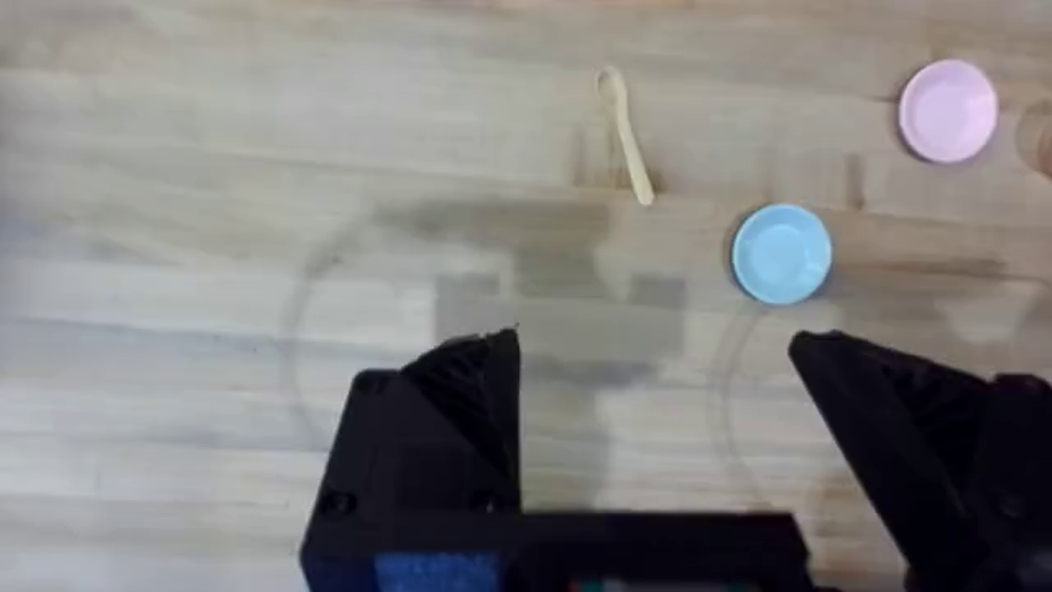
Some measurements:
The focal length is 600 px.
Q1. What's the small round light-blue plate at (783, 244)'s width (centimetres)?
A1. 7.9 centimetres.

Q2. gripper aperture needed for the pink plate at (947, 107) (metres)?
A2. 0.079 metres.

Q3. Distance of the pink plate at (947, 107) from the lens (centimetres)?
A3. 47.7 centimetres.

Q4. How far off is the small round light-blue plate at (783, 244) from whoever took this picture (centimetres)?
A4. 47.7 centimetres.

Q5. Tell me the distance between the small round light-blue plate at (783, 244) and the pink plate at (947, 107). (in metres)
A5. 0.170 metres.

